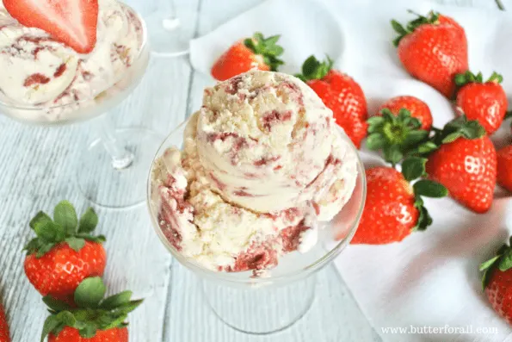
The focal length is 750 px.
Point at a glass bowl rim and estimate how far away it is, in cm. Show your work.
Pixel: (258, 280)
Endpoints: (157, 232), (356, 228)
Size in pixels = √((356 - 157)² + (232 - 228)²) = 199 px
Physical size ≈ 9.0 cm
Distance = focal length × physical size / size in pixels = 750 × 9.0 / 199 = 33.9 cm
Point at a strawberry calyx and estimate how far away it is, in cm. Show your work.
Pixel: (89, 310)
Endpoints: (46, 320), (142, 300)
Size in pixels = √((142 - 46)² + (320 - 300)²) = 98 px
Physical size ≈ 4.9 cm
Distance = focal length × physical size / size in pixels = 750 × 4.9 / 98 = 37.5 cm
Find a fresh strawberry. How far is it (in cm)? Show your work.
Pixel: (64, 251)
Endpoints: (50, 295), (74, 208)
Size in pixels = √((74 - 50)² + (295 - 208)²) = 90 px
Physical size ≈ 4.6 cm
Distance = focal length × physical size / size in pixels = 750 × 4.6 / 90 = 38.3 cm
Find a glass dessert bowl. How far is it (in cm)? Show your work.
Pixel: (232, 195)
Endpoints: (250, 332), (263, 71)
Size in pixels = √((263 - 250)² + (332 - 71)²) = 261 px
Physical size ≈ 11.7 cm
Distance = focal length × physical size / size in pixels = 750 × 11.7 / 261 = 33.6 cm
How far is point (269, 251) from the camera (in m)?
0.337
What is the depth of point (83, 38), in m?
0.393
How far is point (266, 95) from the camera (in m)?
0.323
